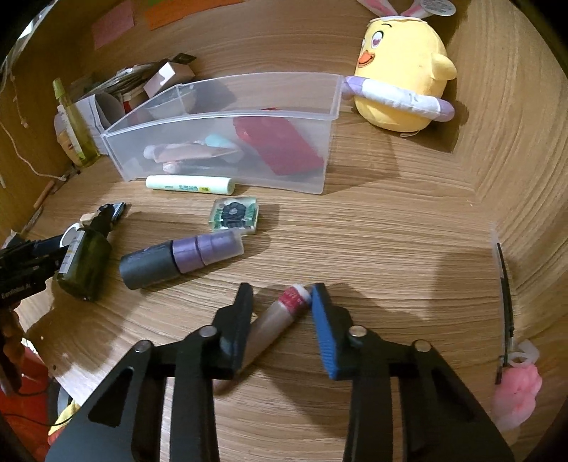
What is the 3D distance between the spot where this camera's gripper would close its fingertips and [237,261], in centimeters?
4.0

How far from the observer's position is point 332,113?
0.411 feet

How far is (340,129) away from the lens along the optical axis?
261 mm

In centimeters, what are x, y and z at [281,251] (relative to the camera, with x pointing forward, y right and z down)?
(15.1, 0.1, 1.1)

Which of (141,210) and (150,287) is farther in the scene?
(141,210)

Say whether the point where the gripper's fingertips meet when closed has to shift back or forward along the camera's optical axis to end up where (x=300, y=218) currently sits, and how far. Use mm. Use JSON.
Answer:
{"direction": "forward", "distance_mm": 39}

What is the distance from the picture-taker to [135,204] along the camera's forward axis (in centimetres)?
20.2

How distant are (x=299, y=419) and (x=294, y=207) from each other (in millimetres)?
150

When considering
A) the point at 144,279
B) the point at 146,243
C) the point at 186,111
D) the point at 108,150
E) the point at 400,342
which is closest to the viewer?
the point at 400,342

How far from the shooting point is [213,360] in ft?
0.214

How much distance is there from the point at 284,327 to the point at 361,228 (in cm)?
9.3

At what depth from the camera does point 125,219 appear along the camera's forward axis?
0.189 m

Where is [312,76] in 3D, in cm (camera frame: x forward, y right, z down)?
(22.3, 4.1, -20.0)

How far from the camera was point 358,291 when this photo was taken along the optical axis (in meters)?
0.128

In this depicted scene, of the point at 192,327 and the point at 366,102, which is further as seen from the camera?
the point at 366,102

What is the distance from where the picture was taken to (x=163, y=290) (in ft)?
0.451

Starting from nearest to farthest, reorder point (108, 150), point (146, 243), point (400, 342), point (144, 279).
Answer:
point (400, 342), point (144, 279), point (146, 243), point (108, 150)

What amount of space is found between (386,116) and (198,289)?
266mm

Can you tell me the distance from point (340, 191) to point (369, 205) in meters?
0.029

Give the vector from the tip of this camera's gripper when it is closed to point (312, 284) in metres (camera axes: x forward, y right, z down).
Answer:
(0.005, 0.019, -0.006)

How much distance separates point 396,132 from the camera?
10.07 inches

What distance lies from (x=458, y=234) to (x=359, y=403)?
17.4 centimetres

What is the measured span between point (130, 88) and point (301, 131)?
363 millimetres

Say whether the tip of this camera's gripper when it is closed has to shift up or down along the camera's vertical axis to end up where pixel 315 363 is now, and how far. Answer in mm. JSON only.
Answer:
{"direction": "down", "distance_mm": 33}

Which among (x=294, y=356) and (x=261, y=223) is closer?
(x=294, y=356)

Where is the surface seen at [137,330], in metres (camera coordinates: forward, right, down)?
(0.118, -0.099, 0.066)

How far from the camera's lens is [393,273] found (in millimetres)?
132
